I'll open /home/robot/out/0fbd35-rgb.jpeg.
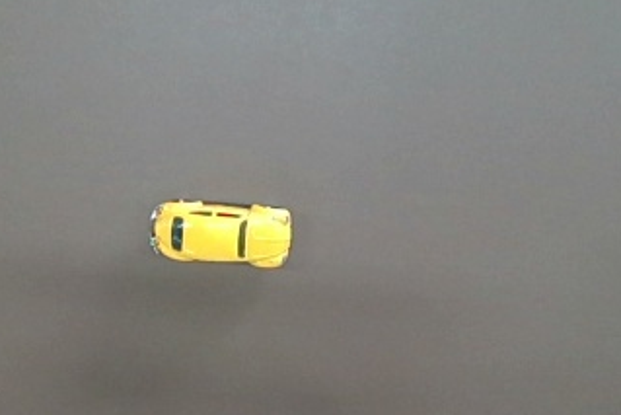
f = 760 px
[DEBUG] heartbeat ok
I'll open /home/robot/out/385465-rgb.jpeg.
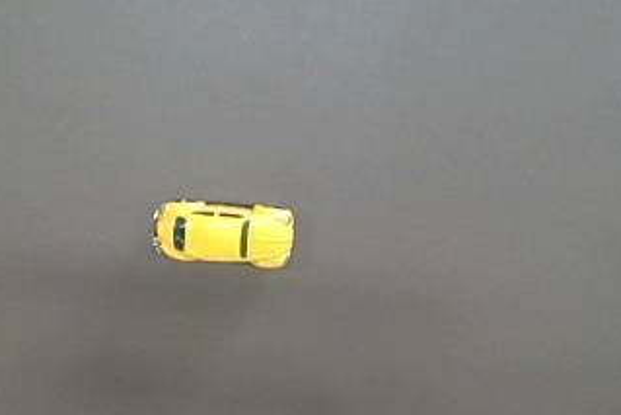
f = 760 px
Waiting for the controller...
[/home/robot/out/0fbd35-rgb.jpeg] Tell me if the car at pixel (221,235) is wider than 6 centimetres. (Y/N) N
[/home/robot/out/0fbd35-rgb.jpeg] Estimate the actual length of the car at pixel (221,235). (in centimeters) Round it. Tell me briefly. The maximum extent of the car at pixel (221,235) is roughly 11 centimetres.
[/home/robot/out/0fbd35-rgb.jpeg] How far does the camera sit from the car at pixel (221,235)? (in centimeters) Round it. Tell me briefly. Along the camera's viewing axis, the car at pixel (221,235) is 57 centimetres out.
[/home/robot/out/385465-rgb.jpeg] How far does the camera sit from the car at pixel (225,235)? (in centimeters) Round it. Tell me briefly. The estimated depth of the car at pixel (225,235) from the camera is 57 centimetres.
